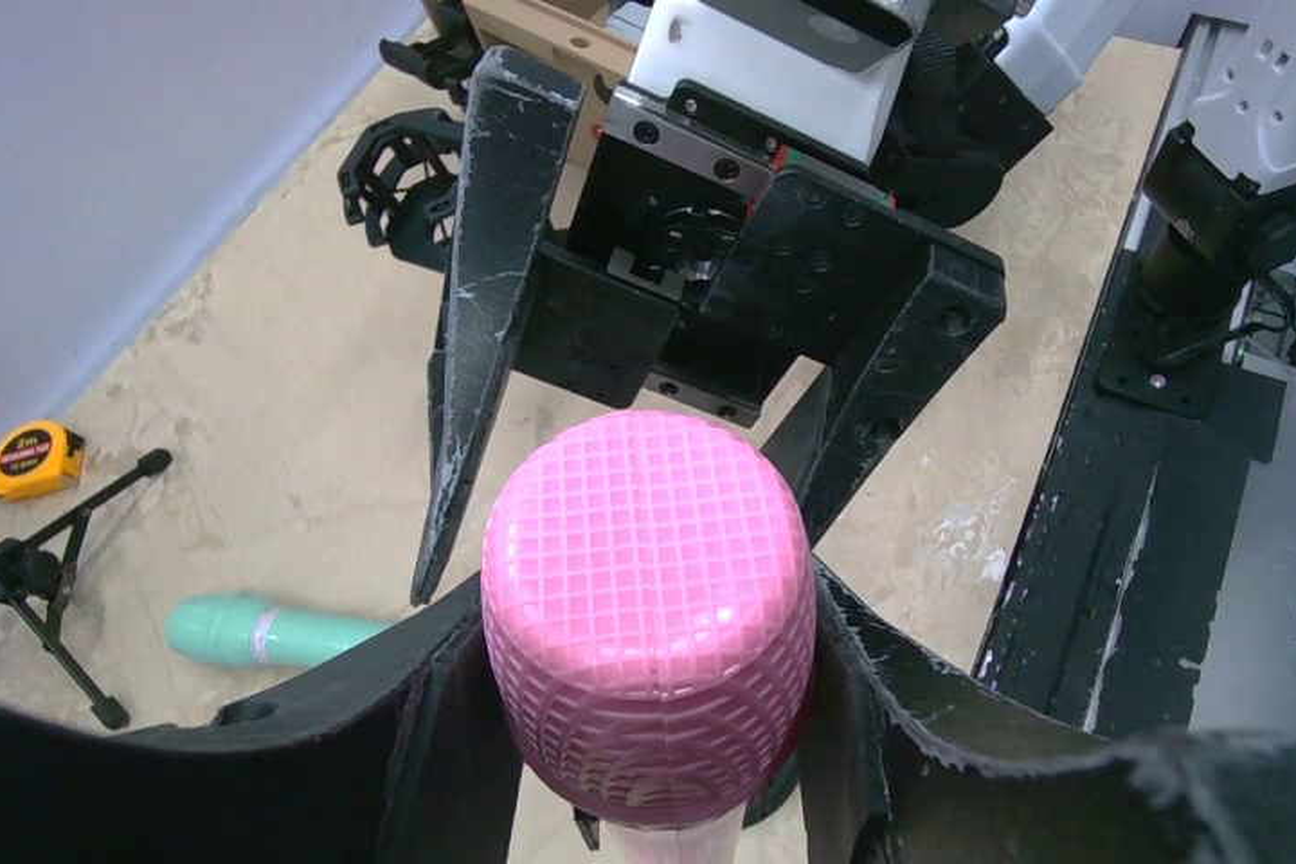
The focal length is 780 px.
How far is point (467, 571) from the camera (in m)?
0.518
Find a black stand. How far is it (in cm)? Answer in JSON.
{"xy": [4, 575], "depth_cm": 48.0}
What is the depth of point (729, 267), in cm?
18.8
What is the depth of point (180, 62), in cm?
62.9
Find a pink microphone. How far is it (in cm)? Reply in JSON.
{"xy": [647, 580], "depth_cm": 8.9}
